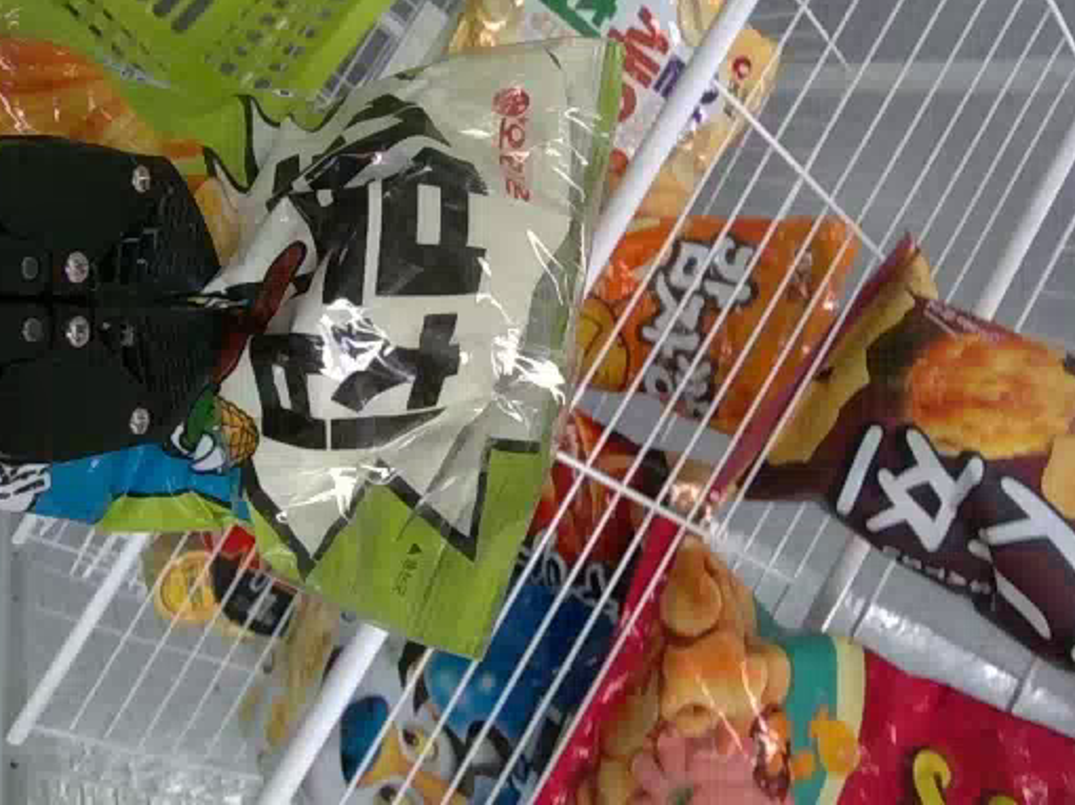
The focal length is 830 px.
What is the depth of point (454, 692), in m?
0.471
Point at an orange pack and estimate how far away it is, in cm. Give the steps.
Pixel: (783, 279)
Edges: (675, 410), (741, 219)
Size in the image = sqrt((741 - 675)**2 + (410 - 219)**2) = 202 px
Physical size ~ 13.7 cm
Distance from the camera = focal length * physical size / size in the image = 830 * 13.7 / 202 = 56.3 cm
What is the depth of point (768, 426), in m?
0.409
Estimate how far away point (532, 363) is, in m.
0.197
